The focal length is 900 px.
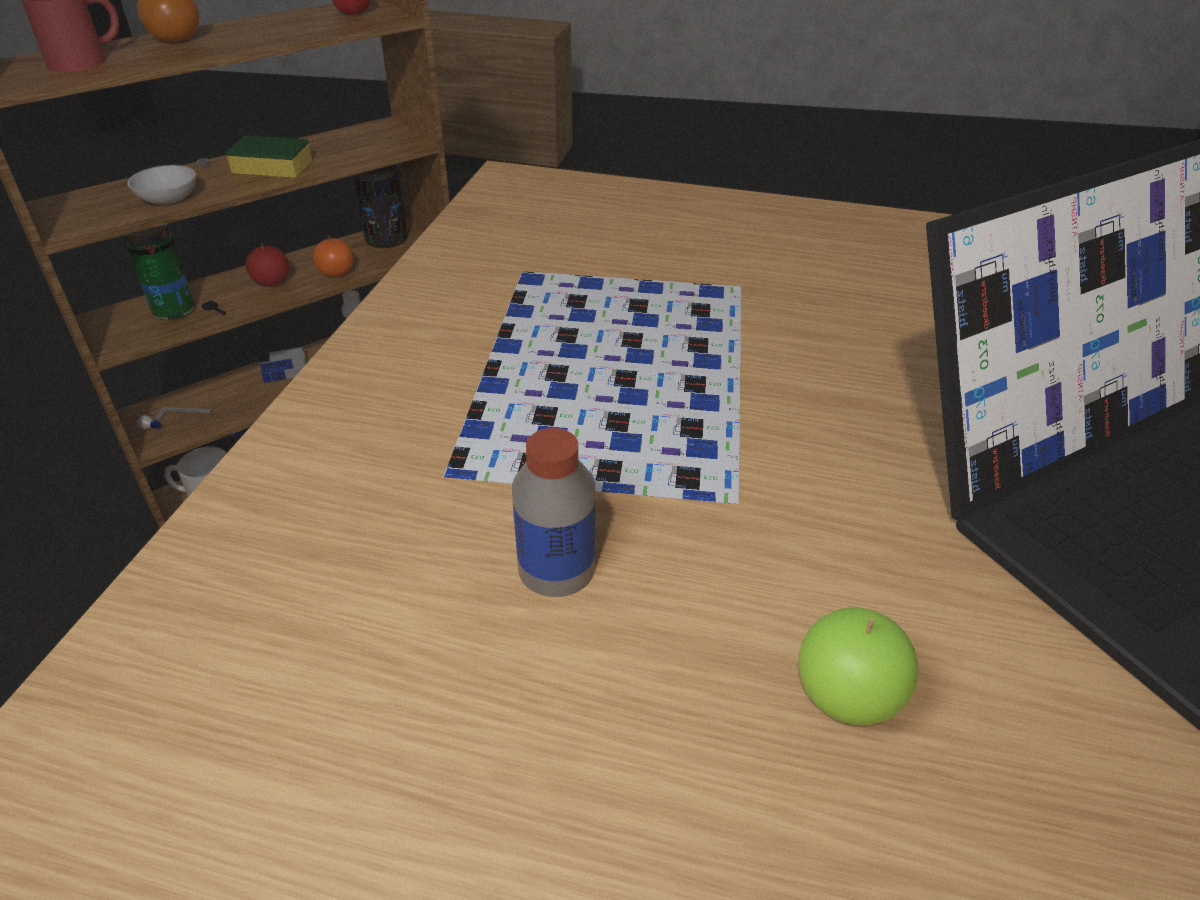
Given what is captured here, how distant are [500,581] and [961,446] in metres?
0.310

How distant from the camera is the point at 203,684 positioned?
19.99 inches

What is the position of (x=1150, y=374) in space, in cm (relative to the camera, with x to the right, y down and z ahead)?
(40.4, -5.5, 65.7)

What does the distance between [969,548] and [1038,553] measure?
0.041m

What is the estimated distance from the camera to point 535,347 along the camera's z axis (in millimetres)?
766

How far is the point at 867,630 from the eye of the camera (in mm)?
465

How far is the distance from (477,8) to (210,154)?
42.45 inches

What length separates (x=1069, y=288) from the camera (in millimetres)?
598

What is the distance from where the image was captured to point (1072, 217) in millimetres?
586

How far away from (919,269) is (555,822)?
650mm

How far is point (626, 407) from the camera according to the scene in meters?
0.703

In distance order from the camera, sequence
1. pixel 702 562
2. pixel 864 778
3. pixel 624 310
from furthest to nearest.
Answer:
pixel 624 310 → pixel 702 562 → pixel 864 778

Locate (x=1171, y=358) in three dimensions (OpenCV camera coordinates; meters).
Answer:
(0.424, -0.068, 0.664)

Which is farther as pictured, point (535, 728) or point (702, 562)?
point (702, 562)

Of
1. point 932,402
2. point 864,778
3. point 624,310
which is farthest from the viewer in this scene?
point 624,310

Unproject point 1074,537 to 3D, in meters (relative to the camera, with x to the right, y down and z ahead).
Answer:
(0.309, 0.057, 0.583)

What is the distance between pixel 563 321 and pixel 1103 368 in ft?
1.395

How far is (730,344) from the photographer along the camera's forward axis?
771 mm

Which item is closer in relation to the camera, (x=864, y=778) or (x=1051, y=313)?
(x=864, y=778)

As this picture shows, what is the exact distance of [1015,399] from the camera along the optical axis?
595 millimetres

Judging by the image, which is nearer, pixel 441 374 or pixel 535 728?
pixel 535 728

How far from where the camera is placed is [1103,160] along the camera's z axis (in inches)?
113.88

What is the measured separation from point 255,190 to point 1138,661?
1.270m
